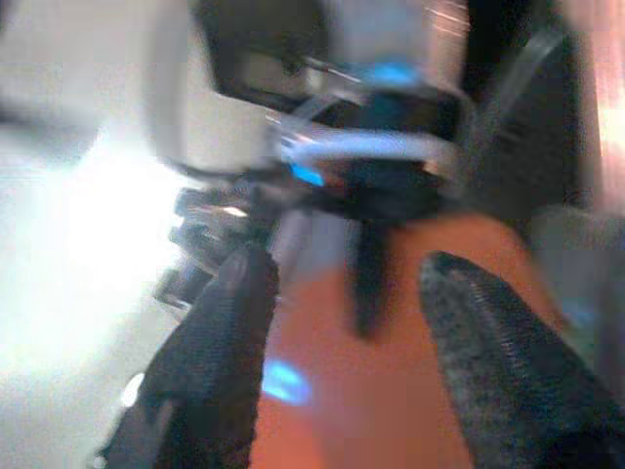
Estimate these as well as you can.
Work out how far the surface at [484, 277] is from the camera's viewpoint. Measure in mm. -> 81mm
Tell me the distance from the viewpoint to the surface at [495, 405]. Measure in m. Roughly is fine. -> 0.06m
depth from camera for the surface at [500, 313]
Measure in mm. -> 71mm
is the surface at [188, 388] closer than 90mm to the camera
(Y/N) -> Y
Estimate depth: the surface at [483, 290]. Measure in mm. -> 77mm
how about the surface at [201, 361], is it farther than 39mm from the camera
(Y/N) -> Y
